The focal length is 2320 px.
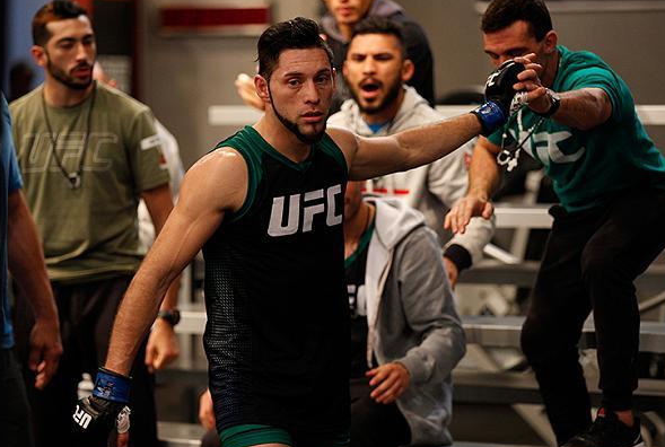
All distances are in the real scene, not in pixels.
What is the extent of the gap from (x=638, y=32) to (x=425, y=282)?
6622 mm

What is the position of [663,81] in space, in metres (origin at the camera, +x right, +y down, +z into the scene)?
(1.89, -0.81, 13.25)

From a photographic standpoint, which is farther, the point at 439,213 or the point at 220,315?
the point at 439,213

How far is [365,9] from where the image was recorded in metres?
9.66

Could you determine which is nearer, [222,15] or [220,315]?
[220,315]

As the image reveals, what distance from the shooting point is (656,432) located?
1099cm

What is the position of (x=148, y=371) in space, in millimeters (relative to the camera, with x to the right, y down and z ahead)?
(-674, 544, 8491)

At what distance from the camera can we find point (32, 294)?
23.0 feet

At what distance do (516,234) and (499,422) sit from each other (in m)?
1.39

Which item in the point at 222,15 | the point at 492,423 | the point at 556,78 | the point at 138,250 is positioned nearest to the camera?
the point at 556,78

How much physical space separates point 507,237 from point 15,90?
3.55 metres

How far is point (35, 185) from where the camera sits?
851cm

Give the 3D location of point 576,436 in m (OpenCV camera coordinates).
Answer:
(0.79, 0.69, 7.52)

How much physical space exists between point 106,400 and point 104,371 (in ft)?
0.26

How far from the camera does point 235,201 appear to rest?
5.81 m

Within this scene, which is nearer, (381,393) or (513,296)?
(381,393)

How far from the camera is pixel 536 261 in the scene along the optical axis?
13511mm

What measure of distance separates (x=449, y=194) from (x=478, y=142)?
103cm

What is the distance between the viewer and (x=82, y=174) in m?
8.40

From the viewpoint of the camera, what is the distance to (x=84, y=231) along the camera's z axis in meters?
8.40

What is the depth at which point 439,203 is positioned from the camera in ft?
29.6

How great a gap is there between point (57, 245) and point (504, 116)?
2.56m

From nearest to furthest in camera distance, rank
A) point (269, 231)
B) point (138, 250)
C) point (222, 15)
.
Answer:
point (269, 231) < point (138, 250) < point (222, 15)
